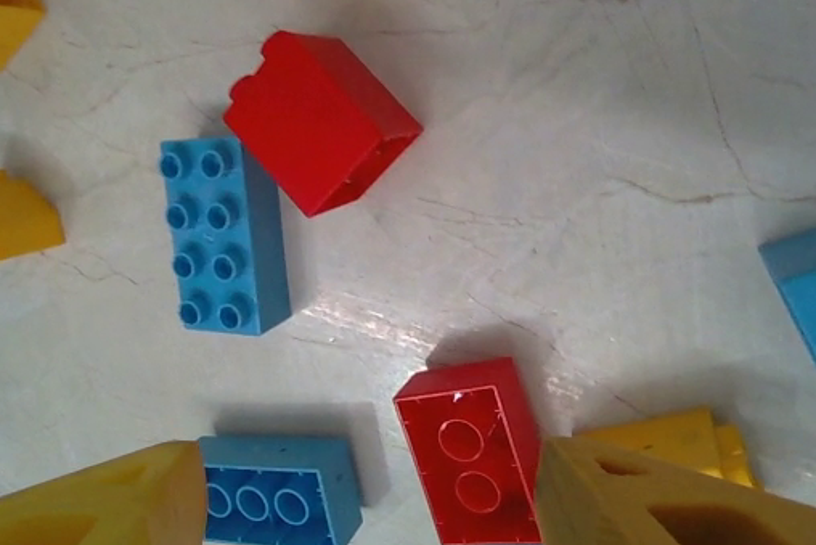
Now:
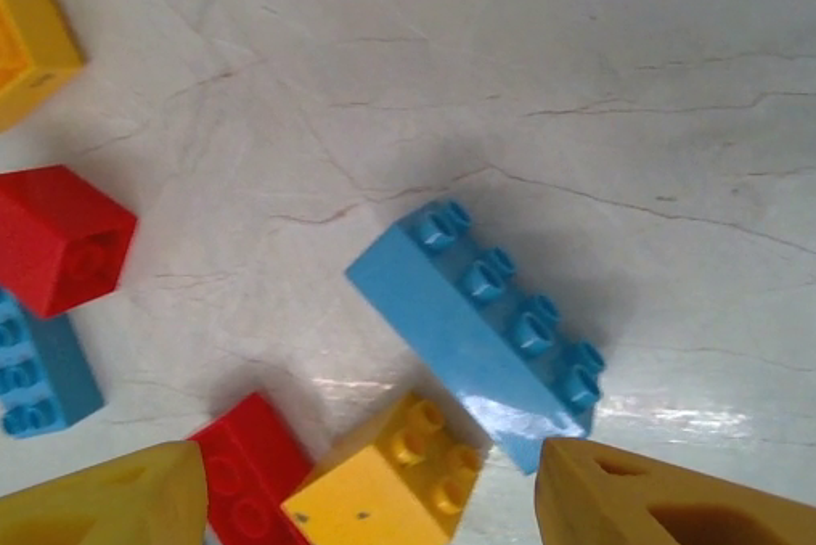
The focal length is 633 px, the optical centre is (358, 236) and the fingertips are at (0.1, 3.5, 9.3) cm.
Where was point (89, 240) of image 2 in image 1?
[386, 142]
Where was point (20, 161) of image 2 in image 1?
[288, 21]
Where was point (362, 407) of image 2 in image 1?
[632, 407]
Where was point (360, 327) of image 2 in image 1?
[672, 324]
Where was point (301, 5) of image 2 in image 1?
out of view
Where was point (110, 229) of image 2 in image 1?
[403, 135]
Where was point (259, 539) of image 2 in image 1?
[481, 514]
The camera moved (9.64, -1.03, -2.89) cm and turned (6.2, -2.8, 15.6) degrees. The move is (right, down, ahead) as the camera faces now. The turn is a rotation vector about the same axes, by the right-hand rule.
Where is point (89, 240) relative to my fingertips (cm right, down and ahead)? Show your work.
In image 1: (386, 142)
Lens distortion: small
With the camera's turn undone = (386, 142) rotated by (-6.2, 2.8, -15.6) degrees = (399, 202)
Parallax in x = 399 - 89 = 310 px
Pixels from centre = 399 - 358 = 41 px
Depth = (focal length * move right - pixels from centre * move ahead) / parallax = (633 * 9.64 - 41 * (-2.89)) / 310 = (6102.12 - (-118.49)) / 310 = 6220.61 / 310 = 20.1 cm
Right of the camera = (x - centre x) * depth / focal length = (89 - 358) * 20.1 / 633 = -8.5 cm
Down from the camera = (y - centre y) * depth / focal length = (240 - 236) * 20.1 / 633 = 0.1 cm
Offset = (right, down, depth) - fingertips = (-8.5, 0.1, 20.1) - (0.1, 3.5, 9.3) = (-8.6, -3.4, 10.8) cm
Between the fingers? no
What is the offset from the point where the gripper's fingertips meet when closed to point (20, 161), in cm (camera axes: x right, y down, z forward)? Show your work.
In image 1: (288, 21)
Lens distortion: small
With the camera's turn undone = (288, 21) rotated by (-6.2, 2.8, -15.6) degrees = (276, 117)
Parallax in x = 276 - 20 = 256 px
Pixels from centre = 276 - 358 = -82 px
Depth = (focal length * move right - pixels from centre * move ahead) / parallax = (633 * 9.64 - (-82) * (-2.89)) / 256 = (6102.12 - 236.98) / 256 = 5865.14 / 256 = 22.9 cm
Right of the camera ≈ -12.4 cm
Down from the camera ≈ -2.7 cm
Offset = (right, down, depth) - fingertips = (-12.4, -2.7, 22.9) - (0.1, 3.5, 9.3) = (-12.5, -6.2, 13.6) cm
Between the fingers? no
